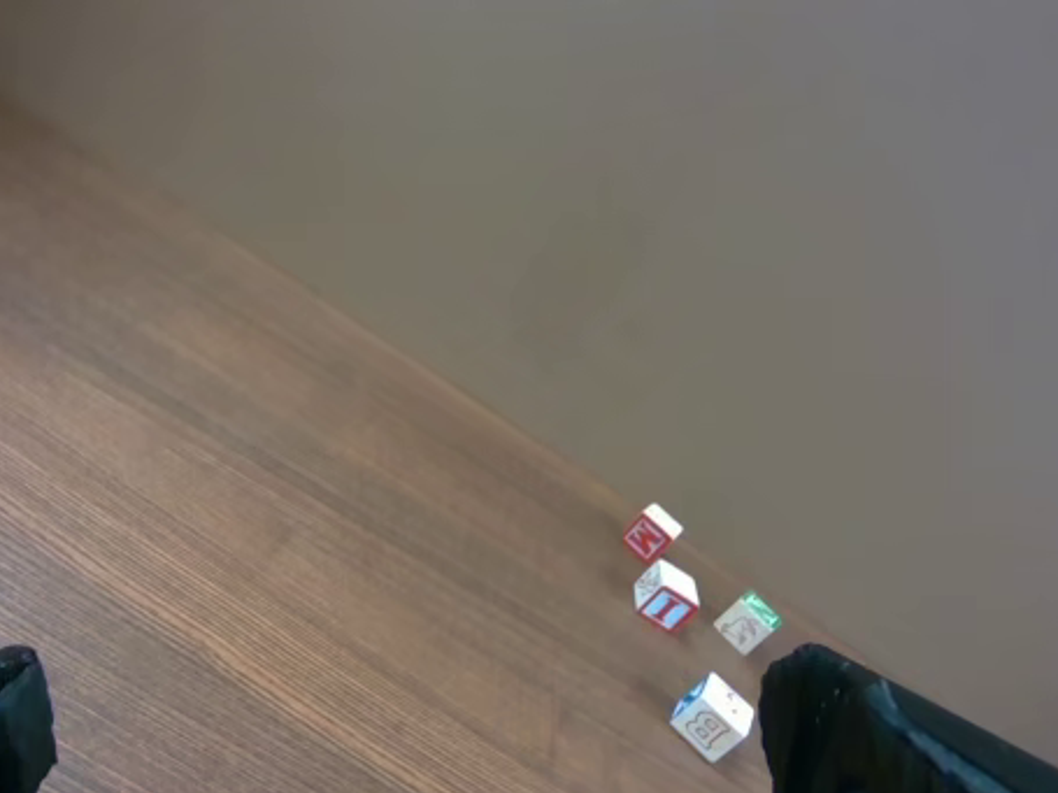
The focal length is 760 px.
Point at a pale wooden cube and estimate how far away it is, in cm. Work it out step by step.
Pixel: (715, 712)
Edge pixels: (689, 743), (738, 693)
Apparent size = √((738 - 689)² + (743 - 693)²) = 70 px
Physical size ≈ 3.9 cm
Distance from the camera = focal length × physical size / apparent size = 760 × 3.9 / 70 = 42.3 cm
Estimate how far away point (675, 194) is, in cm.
54.7
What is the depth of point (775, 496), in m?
0.615
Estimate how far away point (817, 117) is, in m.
0.509
